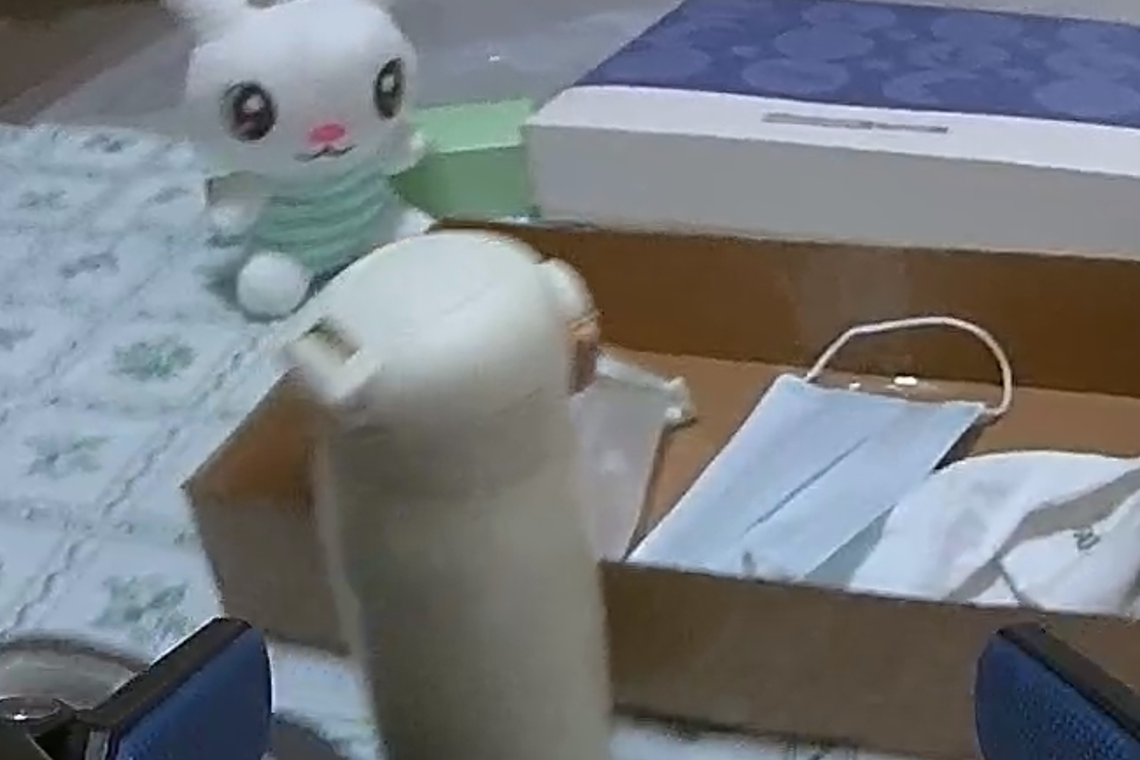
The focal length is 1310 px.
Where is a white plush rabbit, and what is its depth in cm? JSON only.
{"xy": [312, 125], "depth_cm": 62.5}
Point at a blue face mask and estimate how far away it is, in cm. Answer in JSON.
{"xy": [837, 484], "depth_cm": 47.3}
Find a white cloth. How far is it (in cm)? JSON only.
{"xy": [1065, 519], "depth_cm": 43.2}
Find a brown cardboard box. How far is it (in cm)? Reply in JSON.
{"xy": [802, 659], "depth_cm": 36.7}
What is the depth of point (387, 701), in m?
0.322
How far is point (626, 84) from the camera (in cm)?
74.4
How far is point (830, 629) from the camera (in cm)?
35.9
